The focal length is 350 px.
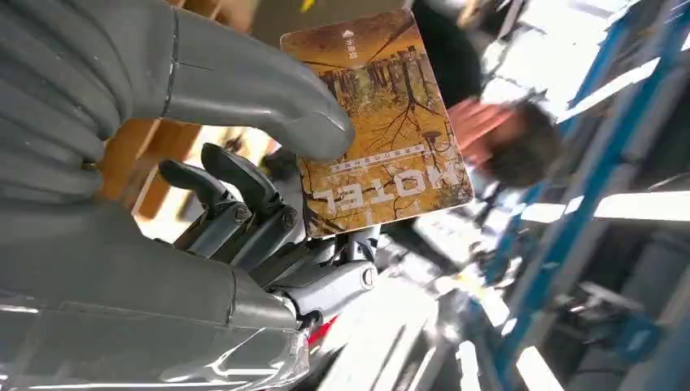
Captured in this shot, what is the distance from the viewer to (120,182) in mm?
280

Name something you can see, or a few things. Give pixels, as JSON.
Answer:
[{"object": "glossy card", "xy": [382, 121]}]
